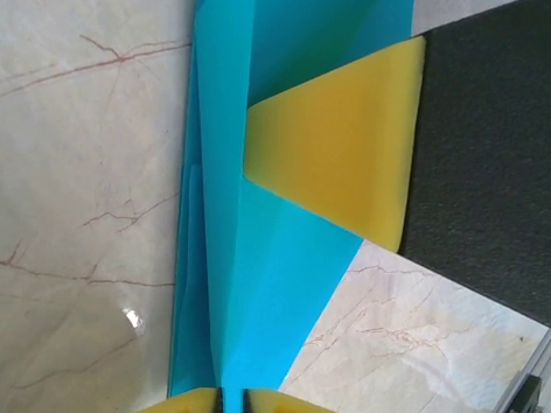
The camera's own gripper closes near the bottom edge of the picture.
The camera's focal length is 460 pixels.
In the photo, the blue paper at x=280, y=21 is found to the right of the gripper.
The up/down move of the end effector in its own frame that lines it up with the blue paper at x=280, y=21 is 0.071 m up.
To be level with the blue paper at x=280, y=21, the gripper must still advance 0.050 m.
